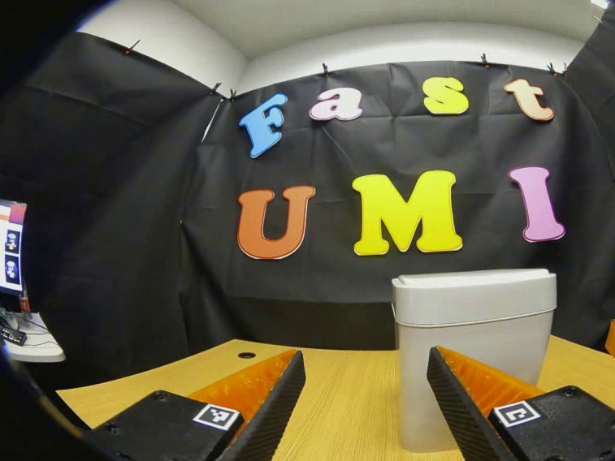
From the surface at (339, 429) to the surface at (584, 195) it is 40.3 inches.
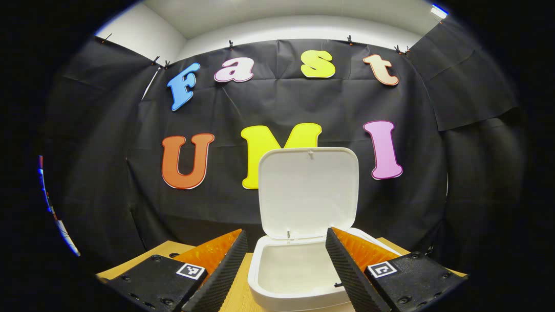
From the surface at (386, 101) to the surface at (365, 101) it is 4.7 inches.
